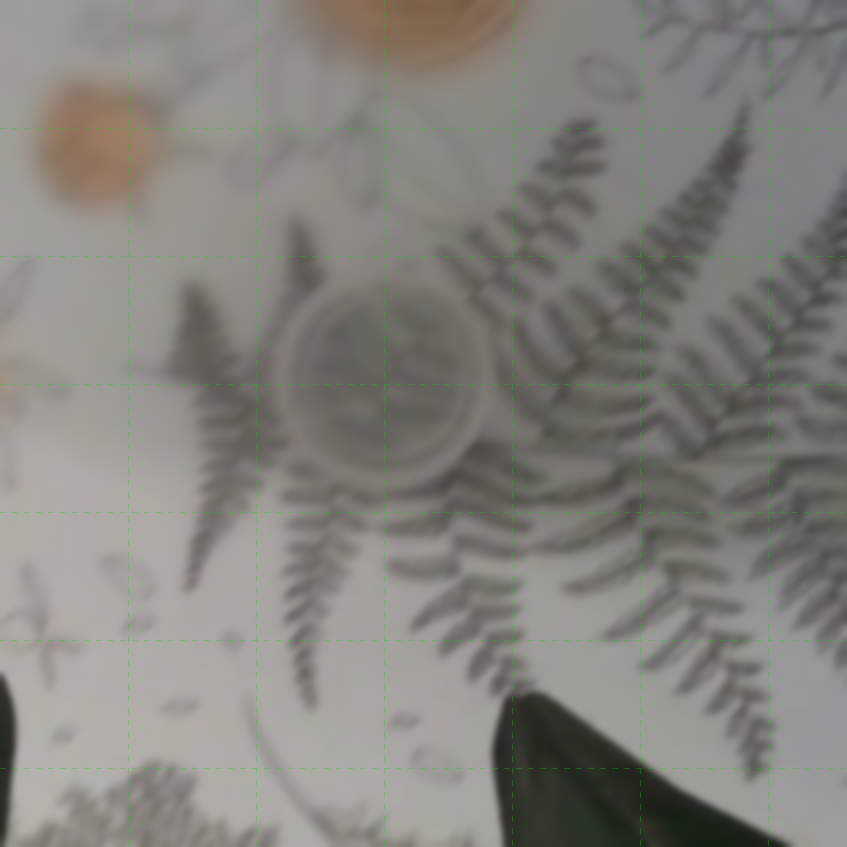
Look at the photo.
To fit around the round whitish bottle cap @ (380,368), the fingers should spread 3.3 cm.
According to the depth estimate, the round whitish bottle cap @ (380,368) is 19.6 cm from the camera.
